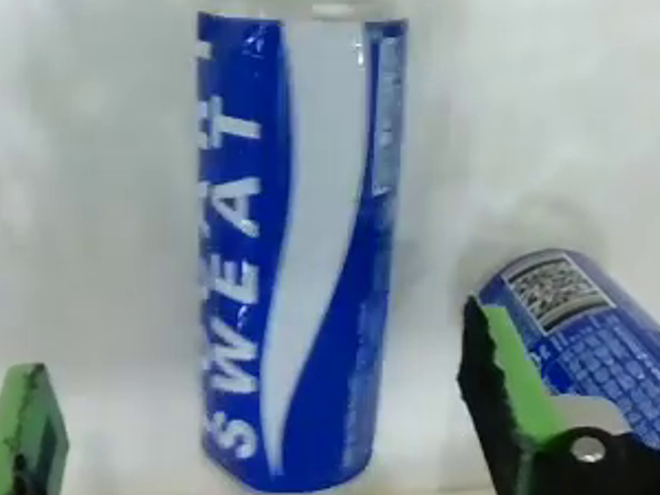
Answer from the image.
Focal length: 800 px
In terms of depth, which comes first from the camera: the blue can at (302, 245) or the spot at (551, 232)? The blue can at (302, 245).
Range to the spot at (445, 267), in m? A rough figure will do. 0.25 m.
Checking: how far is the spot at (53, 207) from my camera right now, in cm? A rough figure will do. 23 cm.
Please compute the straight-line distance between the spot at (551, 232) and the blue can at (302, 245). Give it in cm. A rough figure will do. 10 cm.
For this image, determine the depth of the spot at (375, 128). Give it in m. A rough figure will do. 0.18 m.
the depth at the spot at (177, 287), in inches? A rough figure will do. 10 in.
